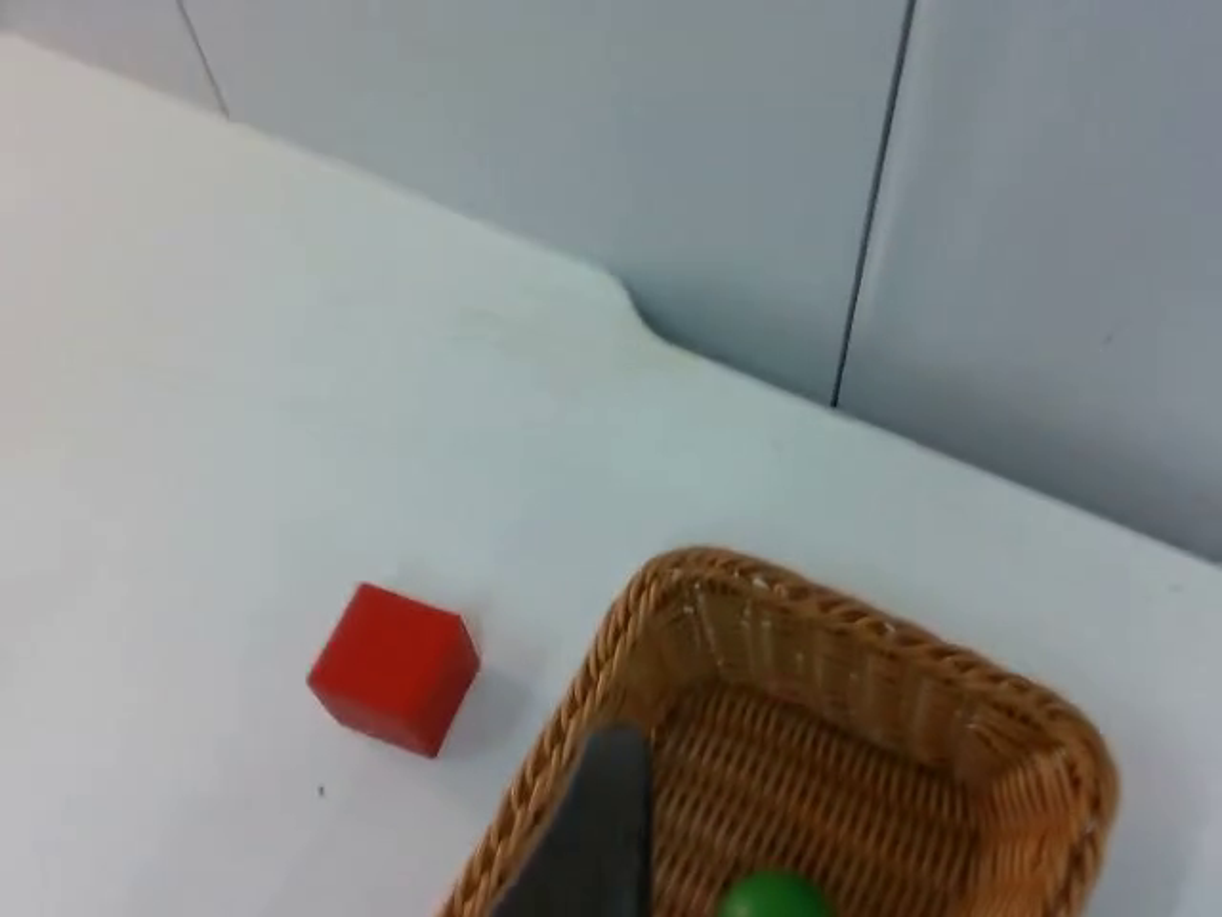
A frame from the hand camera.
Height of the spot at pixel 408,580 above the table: 0.0 centimetres.
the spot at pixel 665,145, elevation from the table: 10.3 centimetres.
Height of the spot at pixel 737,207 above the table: 8.0 centimetres.
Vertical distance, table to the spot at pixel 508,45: 13.0 centimetres.
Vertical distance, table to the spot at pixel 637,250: 2.4 centimetres.
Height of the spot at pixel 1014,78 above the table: 19.1 centimetres.
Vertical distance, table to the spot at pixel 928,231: 10.5 centimetres.
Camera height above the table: 48.2 centimetres.
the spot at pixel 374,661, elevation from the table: 4.9 centimetres.
